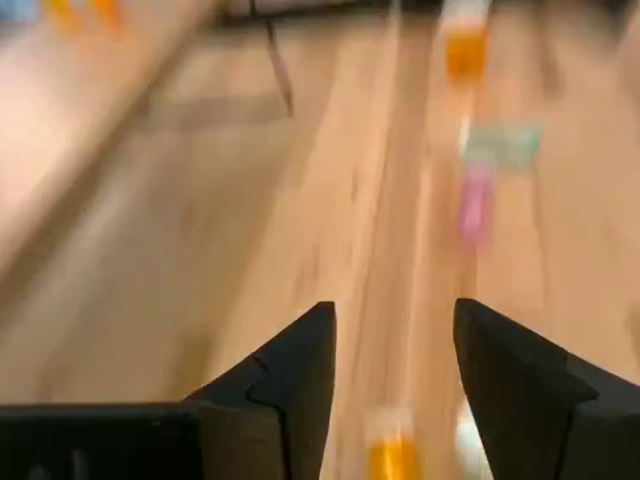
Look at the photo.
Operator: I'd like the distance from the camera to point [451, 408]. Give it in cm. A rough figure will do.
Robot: 24 centimetres
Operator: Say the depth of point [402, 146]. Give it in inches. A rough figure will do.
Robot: 16 inches
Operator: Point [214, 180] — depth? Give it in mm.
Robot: 430 millimetres
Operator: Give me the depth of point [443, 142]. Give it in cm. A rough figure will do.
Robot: 39 centimetres
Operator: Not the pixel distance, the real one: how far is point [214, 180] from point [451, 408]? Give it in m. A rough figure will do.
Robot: 0.30 metres
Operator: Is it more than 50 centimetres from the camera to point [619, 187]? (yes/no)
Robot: no
